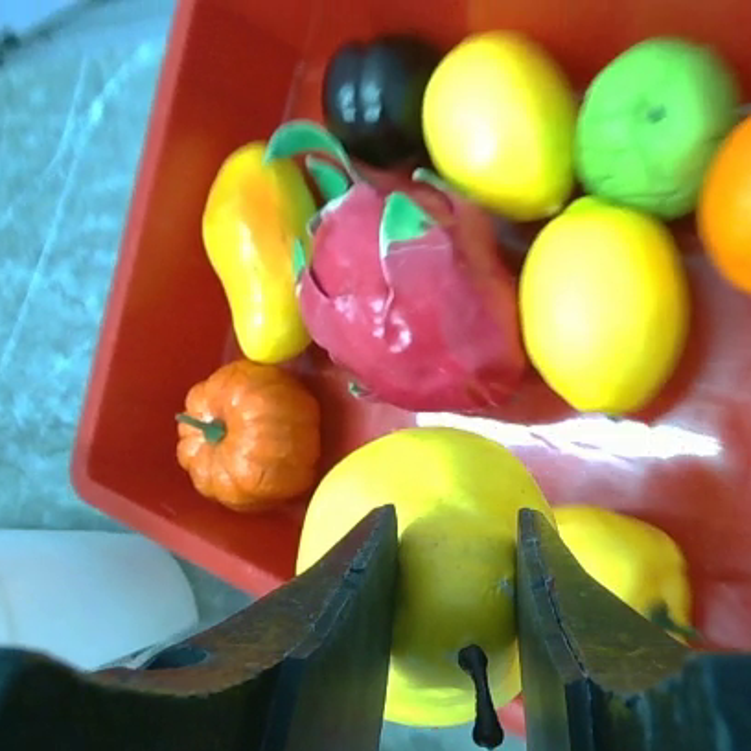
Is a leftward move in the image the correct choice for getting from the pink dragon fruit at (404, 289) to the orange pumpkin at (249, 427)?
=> yes
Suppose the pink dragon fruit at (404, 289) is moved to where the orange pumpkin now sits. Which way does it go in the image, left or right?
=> left
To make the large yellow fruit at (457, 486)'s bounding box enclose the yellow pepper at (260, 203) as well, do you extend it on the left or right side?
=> left
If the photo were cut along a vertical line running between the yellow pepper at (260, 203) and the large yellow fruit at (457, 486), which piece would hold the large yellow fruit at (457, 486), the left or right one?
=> right
